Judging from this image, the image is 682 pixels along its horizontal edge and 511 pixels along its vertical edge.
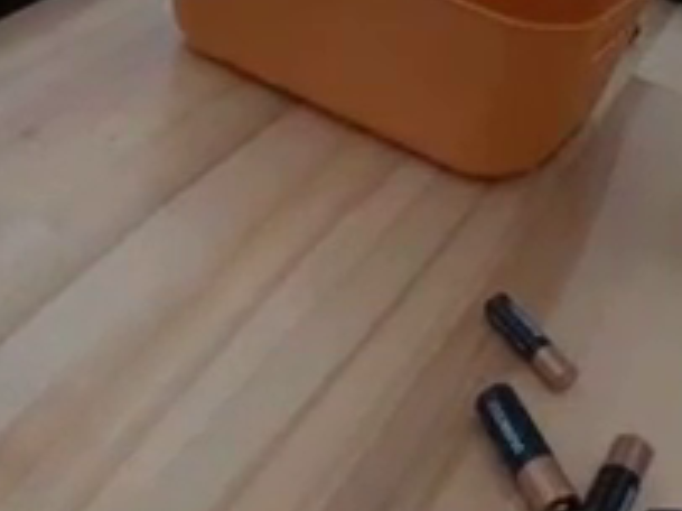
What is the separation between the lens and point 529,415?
33.8cm

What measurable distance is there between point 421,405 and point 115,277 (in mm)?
114

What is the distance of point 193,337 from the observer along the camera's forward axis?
0.365 m

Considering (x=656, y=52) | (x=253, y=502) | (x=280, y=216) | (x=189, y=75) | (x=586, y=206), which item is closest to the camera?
(x=253, y=502)

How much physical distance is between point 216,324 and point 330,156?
116mm

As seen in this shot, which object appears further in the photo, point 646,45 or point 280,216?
point 646,45

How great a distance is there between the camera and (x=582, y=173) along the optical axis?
477 millimetres

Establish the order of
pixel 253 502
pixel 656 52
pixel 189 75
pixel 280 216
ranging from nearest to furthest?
pixel 253 502 < pixel 280 216 < pixel 189 75 < pixel 656 52

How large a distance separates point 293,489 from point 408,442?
0.136 ft

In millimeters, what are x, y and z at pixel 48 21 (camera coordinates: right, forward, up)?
(-125, 517, 101)

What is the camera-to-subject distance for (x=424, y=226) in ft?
1.410

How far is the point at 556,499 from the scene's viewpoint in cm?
31.4

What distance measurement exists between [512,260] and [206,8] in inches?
6.93

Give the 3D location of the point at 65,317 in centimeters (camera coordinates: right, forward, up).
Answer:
(-8.6, 36.6, -2.1)

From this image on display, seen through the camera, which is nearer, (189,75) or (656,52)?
(189,75)

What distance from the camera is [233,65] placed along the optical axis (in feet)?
1.651

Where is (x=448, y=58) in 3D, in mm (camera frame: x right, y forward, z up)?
(43, 428, 75)

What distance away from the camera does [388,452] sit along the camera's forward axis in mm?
334

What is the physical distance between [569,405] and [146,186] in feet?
0.590

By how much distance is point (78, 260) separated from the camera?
39.0 centimetres

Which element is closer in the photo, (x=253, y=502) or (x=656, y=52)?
(x=253, y=502)

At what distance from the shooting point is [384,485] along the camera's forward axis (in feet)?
1.059

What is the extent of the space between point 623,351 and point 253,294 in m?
0.133
